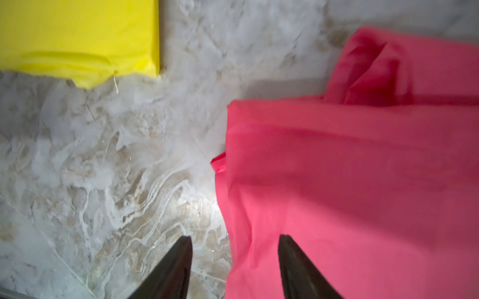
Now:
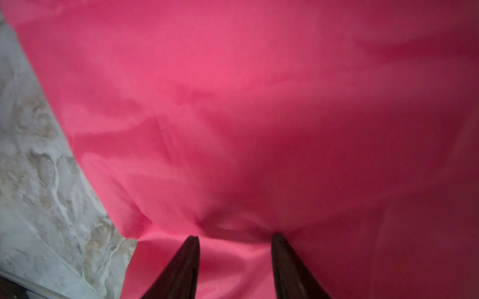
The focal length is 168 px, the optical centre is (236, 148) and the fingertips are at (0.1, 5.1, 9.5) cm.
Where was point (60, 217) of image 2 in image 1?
[80, 232]
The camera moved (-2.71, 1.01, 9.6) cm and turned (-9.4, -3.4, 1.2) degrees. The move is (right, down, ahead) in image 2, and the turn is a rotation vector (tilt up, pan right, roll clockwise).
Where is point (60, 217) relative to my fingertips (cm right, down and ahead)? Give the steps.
Match in image 1: (80, 232)
Lens distortion: small
With the camera's turn undone = (80, 232) rotated by (9.4, 3.4, -1.2) degrees = (108, 200)
Disparity in x = 108 - 60 = 48 px
Pixels from centre = 108 - 236 = -128 px
Depth = (focal length · move right - pixels from centre · move ahead) / disparity = (168 · (-2.71) - (-128) · 9.6) / 48 = (-455.28 - (-1228.8)) / 48 = 773.52 / 48 = 16.1 cm
Right of the camera ≈ -16.9 cm
Down from the camera ≈ 6.2 cm
From the fingertips = (right, down, depth) - fingertips = (-16.9, 6.2, 16.1) - (0.1, 5.1, 9.5) = (-17.0, 1.1, 6.6) cm
Between the fingers? no
